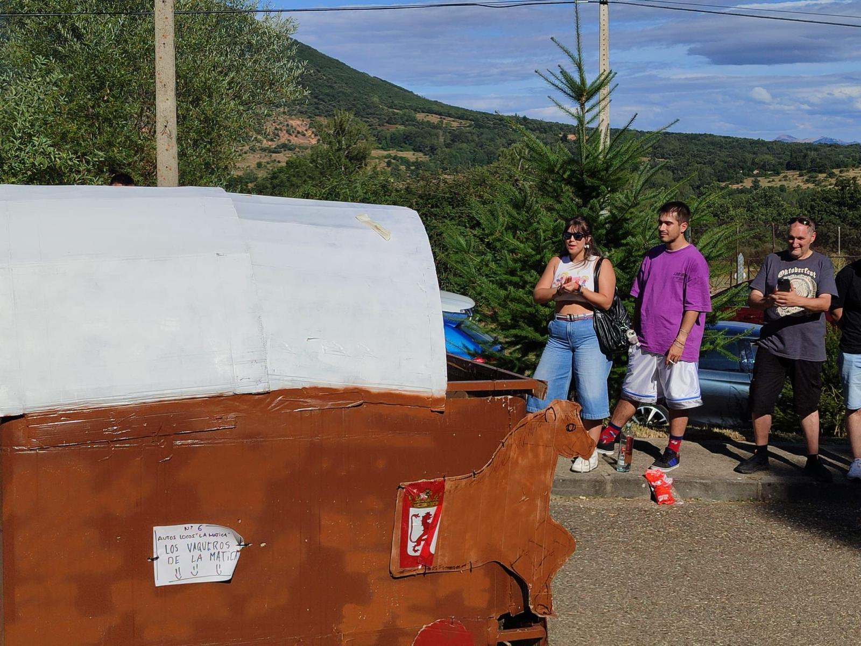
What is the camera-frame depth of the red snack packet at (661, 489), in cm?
590.2
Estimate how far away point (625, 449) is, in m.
6.109
